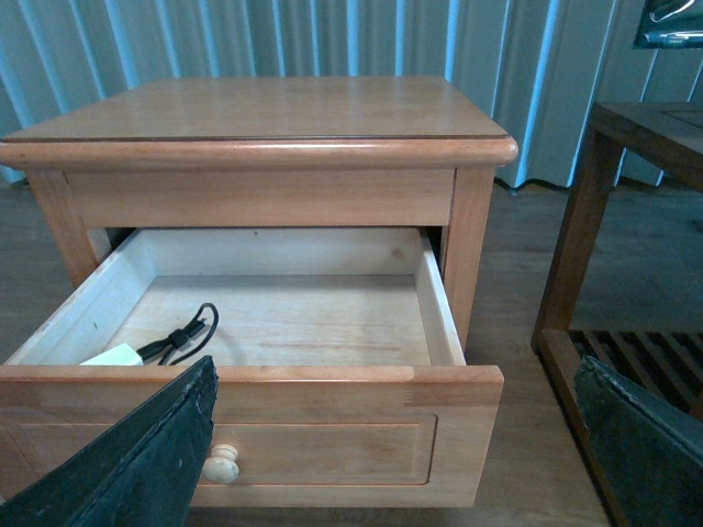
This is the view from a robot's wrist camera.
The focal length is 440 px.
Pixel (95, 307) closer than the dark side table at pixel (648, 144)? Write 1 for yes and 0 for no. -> 1
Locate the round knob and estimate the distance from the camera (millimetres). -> (222, 467), 286 millimetres
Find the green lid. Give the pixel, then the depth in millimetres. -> This photo doesn't show any green lid.
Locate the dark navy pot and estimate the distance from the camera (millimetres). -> There isn't a dark navy pot in this view.
